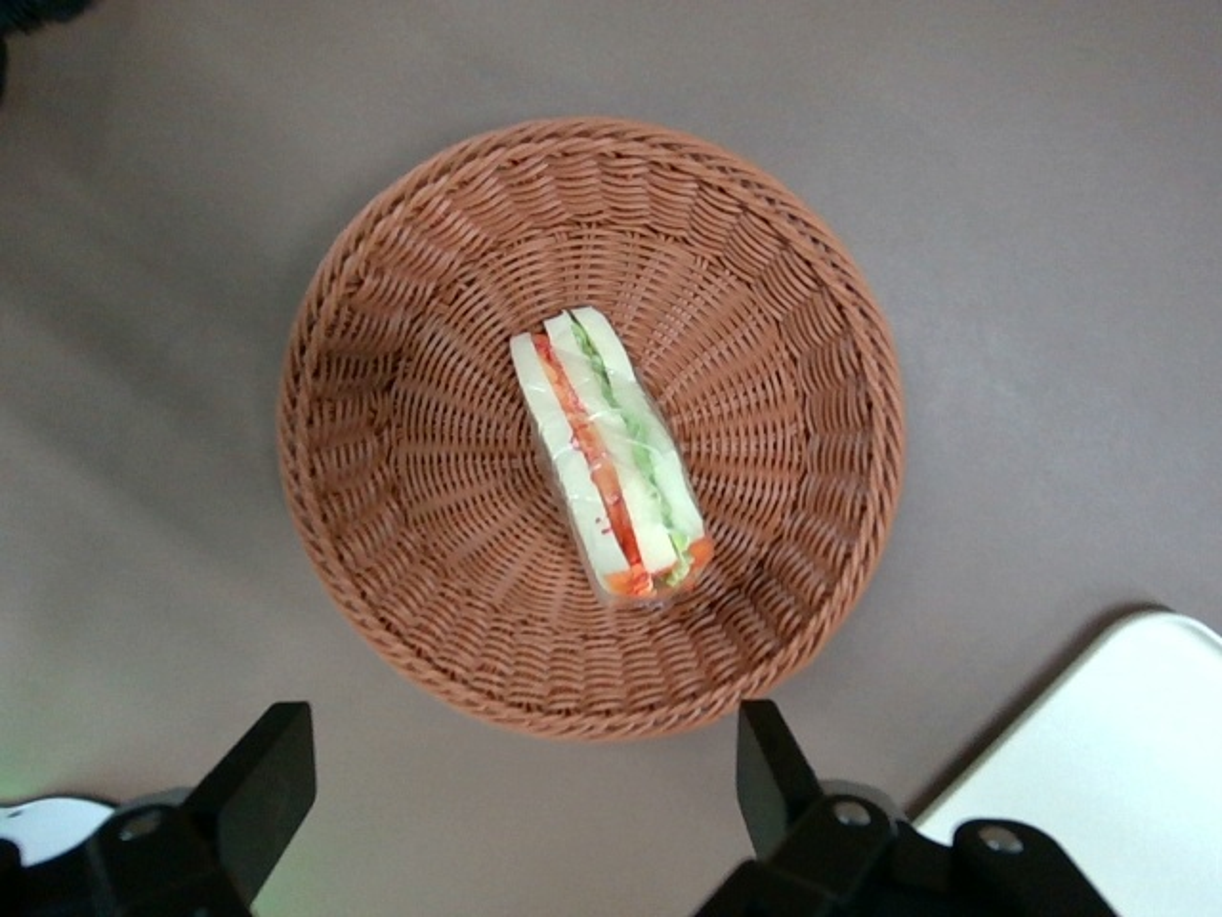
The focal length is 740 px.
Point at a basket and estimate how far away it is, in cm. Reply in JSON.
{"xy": [384, 363], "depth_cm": 38.0}
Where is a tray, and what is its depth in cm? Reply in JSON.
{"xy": [1119, 767], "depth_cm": 41.2}
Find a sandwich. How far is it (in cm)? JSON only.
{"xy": [608, 455], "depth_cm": 29.6}
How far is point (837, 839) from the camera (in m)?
0.100
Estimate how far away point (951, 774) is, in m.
0.426
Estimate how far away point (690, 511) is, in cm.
28.0
